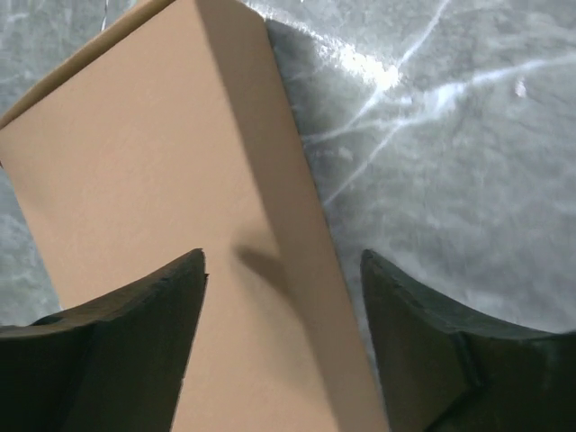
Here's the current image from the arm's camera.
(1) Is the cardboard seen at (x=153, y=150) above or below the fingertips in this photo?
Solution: above
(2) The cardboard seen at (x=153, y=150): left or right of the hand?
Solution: left
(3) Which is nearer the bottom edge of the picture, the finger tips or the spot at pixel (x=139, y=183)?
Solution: the finger tips
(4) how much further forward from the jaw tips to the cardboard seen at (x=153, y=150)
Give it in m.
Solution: about 0.049 meters
